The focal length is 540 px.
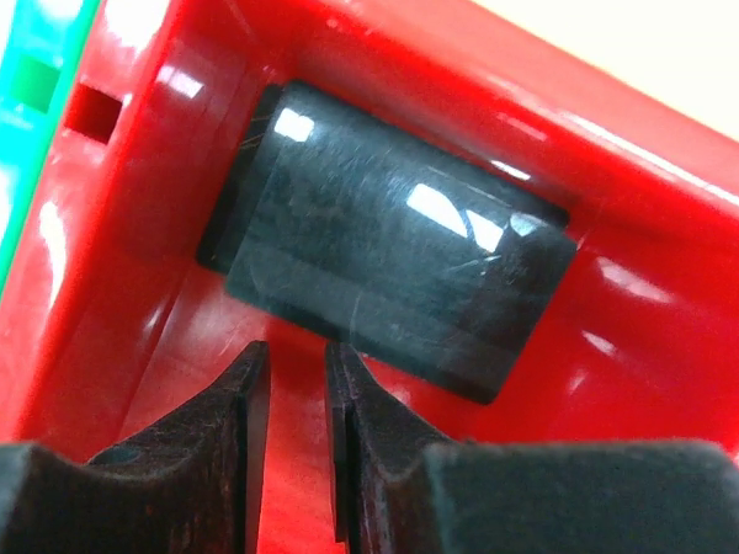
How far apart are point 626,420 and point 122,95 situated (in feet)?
0.37

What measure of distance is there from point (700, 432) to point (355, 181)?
0.307 feet

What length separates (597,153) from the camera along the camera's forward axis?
0.256 feet

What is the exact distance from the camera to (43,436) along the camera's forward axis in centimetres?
8.8

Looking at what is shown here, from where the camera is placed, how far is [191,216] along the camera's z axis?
0.12 meters

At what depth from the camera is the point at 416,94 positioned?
0.309 feet

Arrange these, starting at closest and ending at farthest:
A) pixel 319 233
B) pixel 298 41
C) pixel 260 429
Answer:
pixel 298 41 < pixel 260 429 < pixel 319 233

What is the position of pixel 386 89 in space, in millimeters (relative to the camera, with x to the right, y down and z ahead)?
(3, -35, 102)

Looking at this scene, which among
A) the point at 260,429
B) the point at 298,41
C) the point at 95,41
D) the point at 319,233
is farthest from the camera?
the point at 319,233

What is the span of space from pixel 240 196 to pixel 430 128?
0.05m

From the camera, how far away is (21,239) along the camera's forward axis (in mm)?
72

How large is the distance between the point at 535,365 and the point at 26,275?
0.419ft

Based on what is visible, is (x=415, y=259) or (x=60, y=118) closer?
(x=60, y=118)

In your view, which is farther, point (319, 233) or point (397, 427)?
point (319, 233)

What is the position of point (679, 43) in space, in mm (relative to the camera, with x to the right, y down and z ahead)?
(82, -62, 149)

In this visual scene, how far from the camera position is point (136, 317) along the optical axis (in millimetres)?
115

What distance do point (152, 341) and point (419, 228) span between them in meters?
0.08

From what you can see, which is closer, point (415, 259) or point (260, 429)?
point (260, 429)

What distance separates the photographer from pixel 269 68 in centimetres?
13.5

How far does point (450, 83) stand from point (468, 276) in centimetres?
8.0

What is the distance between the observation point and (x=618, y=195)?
0.330 ft

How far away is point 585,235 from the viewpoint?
151mm

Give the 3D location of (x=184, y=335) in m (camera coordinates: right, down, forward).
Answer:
(-0.055, 0.017, 0.153)
